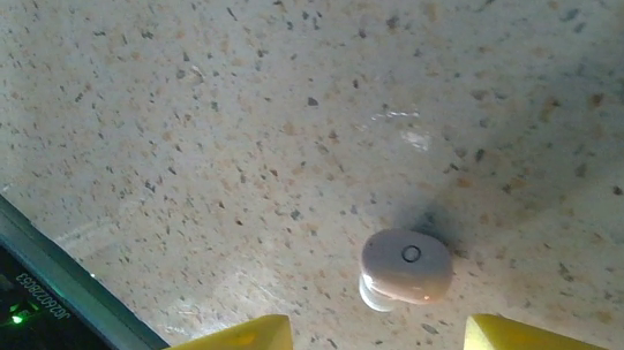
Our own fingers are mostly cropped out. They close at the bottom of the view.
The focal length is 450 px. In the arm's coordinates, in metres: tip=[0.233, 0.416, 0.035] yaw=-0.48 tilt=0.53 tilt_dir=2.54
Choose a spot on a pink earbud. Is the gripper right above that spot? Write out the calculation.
Pink earbud: at (406, 267)
Going straight down, the gripper lands at: (401, 307)
Gap right in the picture ≈ 0.000 m
Gap up in the picture ≈ 0.010 m
Picture right, in the arm's axes = (cos(yaw), sin(yaw)) = (cos(-0.48), sin(-0.48)) = (0.887, -0.462)
Picture up, in the arm's axes = (-sin(yaw), cos(yaw)) = (0.462, 0.887)
Move = gap right × picture right + gap up × picture up = 0.000 × (0.887, -0.462) + 0.010 × (0.462, 0.887) = (0.005, 0.009) m
Target = tip + move = (0.233, 0.416) + (0.005, 0.009) = (0.238, 0.425) m
Distance to move = √(0.005² + 0.009²) = 0.010 m
Lined up (within 0.02 m)? 0.010 < 0.02, so yes
